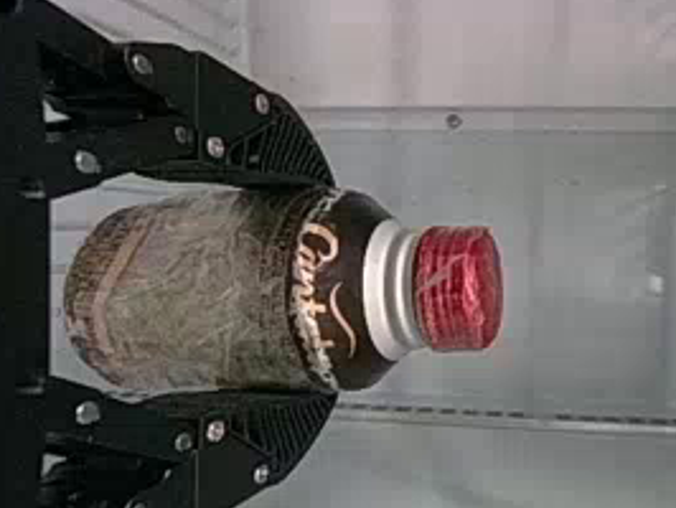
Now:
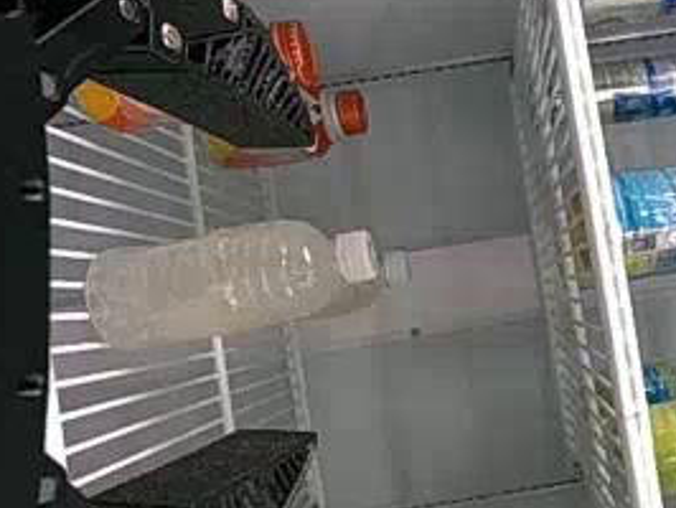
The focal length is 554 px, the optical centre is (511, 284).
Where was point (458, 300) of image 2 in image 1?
[538, 69]
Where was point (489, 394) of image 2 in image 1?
[560, 249]
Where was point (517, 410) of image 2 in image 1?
[603, 284]
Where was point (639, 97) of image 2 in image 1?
out of view
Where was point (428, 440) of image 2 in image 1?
hidden
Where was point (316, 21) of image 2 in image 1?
out of view
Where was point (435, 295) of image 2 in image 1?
[499, 53]
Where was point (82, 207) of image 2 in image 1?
out of view
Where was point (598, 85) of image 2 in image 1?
out of view
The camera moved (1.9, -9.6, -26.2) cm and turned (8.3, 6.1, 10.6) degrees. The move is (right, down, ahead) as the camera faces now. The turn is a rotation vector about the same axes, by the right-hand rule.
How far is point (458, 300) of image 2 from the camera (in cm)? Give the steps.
In image 1: (538, 69)
Lens distortion: small
Corrected for the turn = (538, 69) rotated by (-8.3, -6.1, -10.6) degrees = (448, 160)
Disparity in y = 160 - 300 = -140 px
Pixels from centre = 160 - 284 = -124 px
Depth = (focal length * move down - pixels from centre * move ahead) / disparity = (554 * (-9.6) - (-124) * (-26.2)) / (-140) = (-5318.4 - 3248.8) / (-140) = -8567.2 / (-140) = 61.2 cm
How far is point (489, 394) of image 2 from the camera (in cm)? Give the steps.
In image 1: (560, 249)
Lens distortion: small
Corrected for the turn = (560, 249) rotated by (-8.3, -6.1, -10.6) degrees = (501, 326)
Disparity in y = 326 - 394 = -68 px
Pixels from centre = 326 - 284 = 42 px
Depth = (focal length * move down - pixels from centre * move ahead) / disparity = (554 * (-9.6) - 42 * (-26.2)) / (-68) = (-5318.4 - (-1100.4)) / (-68) = -4218 / (-68) = 62.0 cm
